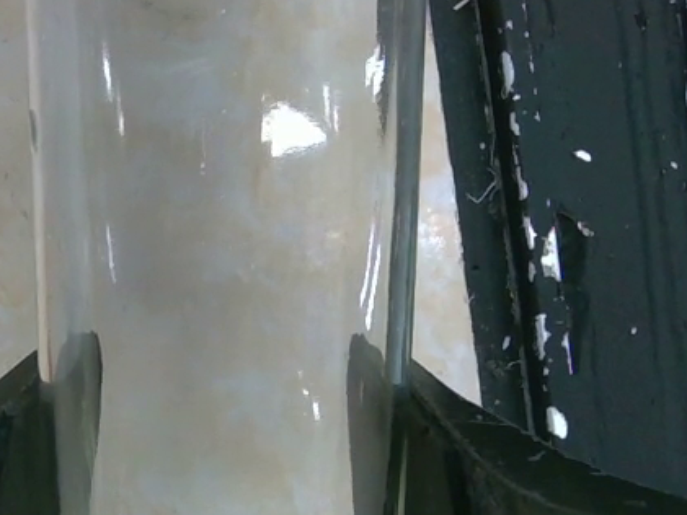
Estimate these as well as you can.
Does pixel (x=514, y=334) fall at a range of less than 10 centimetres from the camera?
no
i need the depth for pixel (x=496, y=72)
about 25.7 centimetres
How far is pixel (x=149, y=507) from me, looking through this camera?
about 24.6 centimetres
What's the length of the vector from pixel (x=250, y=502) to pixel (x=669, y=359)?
about 15.7 centimetres
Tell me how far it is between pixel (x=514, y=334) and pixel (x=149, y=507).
about 14.5 centimetres
